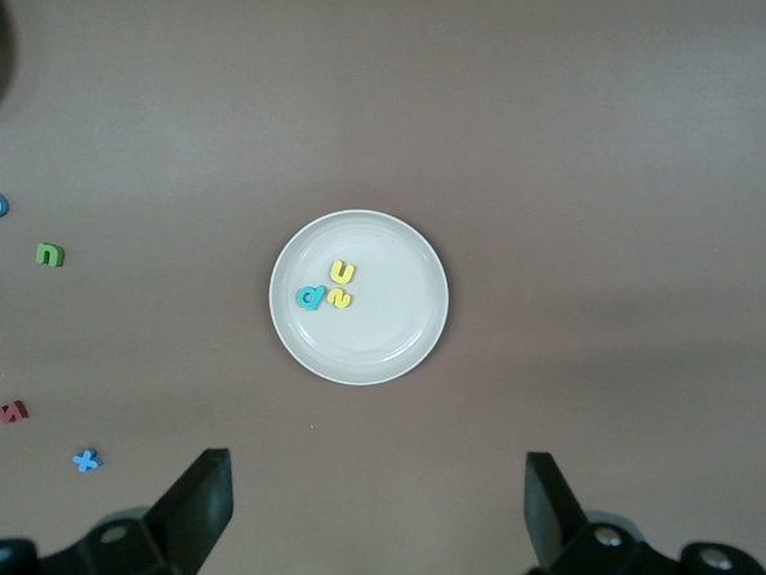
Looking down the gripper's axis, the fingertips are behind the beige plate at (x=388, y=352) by 41.3cm.
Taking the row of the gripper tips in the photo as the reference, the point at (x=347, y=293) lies above it.
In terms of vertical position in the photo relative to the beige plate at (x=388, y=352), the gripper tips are further down.
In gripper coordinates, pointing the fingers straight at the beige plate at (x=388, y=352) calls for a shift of 1.7cm left and 7.1cm down.
